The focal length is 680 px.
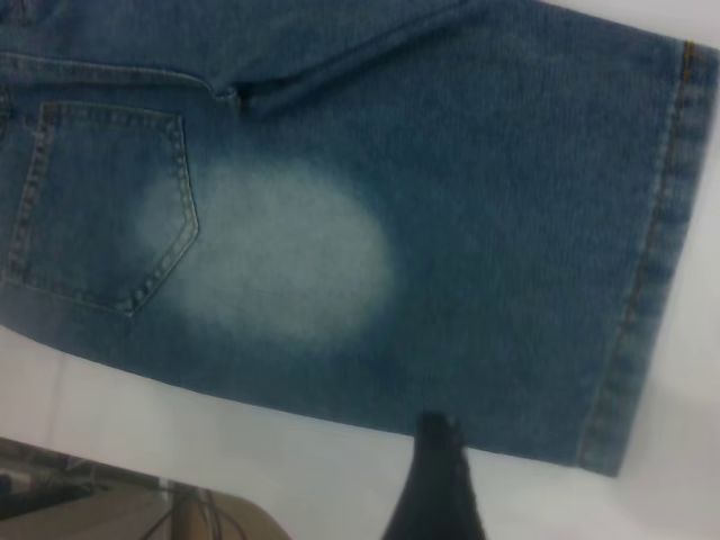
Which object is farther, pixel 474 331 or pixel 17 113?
pixel 17 113

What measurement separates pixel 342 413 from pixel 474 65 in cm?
17.8

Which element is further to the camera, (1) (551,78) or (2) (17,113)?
(2) (17,113)

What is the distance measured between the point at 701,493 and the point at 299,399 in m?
0.183

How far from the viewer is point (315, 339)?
1.133 feet

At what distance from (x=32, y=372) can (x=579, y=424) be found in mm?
321

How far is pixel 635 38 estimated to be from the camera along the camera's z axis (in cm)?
29.5

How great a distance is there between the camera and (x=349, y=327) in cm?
33.9

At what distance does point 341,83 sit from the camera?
13.66 inches

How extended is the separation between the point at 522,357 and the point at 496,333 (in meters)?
0.015

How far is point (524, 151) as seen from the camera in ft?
1.019

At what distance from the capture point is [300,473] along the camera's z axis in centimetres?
34.6

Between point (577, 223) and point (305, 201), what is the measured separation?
0.135 m

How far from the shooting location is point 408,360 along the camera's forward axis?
0.325 m

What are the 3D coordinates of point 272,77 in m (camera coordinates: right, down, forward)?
(-0.041, -0.101, 0.350)

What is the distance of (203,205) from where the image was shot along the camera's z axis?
1.245ft

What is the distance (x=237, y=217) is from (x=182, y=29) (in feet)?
0.367

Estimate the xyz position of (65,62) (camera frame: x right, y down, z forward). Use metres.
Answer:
(-0.175, -0.130, 0.420)

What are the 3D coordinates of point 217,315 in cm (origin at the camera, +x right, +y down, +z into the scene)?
(-7.4, 2.1, 37.0)

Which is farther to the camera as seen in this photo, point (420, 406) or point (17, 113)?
point (17, 113)

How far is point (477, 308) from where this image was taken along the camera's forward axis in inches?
12.36
